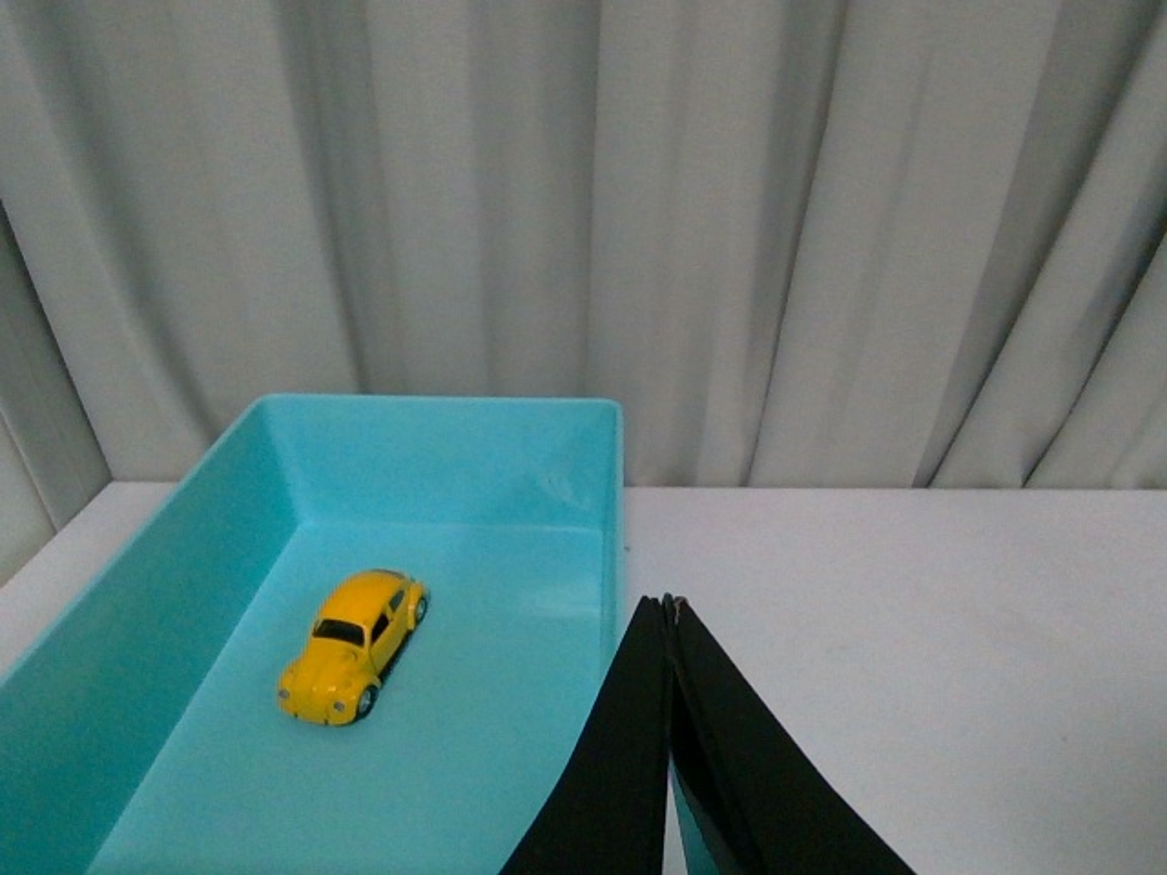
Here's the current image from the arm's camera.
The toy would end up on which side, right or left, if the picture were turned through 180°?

right

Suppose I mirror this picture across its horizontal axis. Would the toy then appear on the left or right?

left

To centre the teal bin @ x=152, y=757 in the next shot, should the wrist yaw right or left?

left

